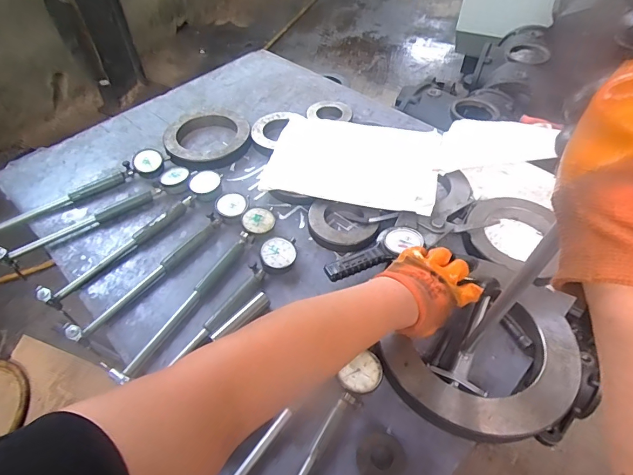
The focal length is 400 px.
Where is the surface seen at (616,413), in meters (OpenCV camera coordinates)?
(0.150, 0.089, 0.215)

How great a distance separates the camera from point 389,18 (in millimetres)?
2251

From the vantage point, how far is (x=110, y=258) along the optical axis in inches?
24.60

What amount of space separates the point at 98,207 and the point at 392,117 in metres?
0.619

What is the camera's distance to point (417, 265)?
1.718ft

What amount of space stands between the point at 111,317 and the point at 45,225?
272mm

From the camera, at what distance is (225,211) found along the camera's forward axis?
660 millimetres

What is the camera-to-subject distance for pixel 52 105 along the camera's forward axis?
177.7 cm

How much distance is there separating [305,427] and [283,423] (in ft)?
0.086

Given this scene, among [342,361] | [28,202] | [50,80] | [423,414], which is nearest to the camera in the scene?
[342,361]

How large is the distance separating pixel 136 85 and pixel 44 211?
4.711 ft

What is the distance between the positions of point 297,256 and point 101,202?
390mm

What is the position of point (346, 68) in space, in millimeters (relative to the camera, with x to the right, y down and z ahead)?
(136, -800, 1916)

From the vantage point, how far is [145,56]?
1.941m

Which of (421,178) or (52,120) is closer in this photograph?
(421,178)

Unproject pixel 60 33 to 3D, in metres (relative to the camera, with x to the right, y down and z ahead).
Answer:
(-1.003, -0.801, 1.492)

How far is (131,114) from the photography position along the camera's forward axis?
907mm

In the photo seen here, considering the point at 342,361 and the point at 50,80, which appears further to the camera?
the point at 50,80

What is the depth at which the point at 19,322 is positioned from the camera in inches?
45.10

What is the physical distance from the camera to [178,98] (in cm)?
92.4

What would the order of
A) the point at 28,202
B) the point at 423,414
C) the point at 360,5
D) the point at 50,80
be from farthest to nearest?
the point at 360,5 → the point at 50,80 → the point at 28,202 → the point at 423,414

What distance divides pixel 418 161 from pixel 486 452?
0.611m

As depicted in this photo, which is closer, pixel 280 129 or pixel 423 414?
pixel 423 414
